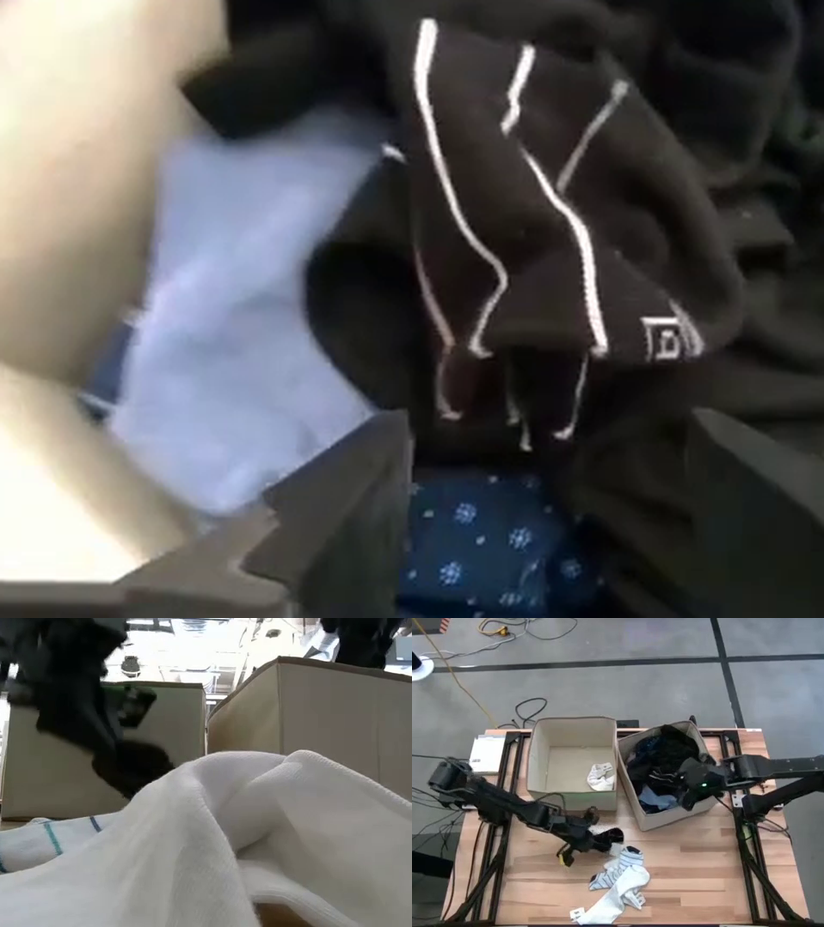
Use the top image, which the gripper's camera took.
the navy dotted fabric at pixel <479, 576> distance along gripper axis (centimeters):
3.2
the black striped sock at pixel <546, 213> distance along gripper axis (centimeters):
3.1
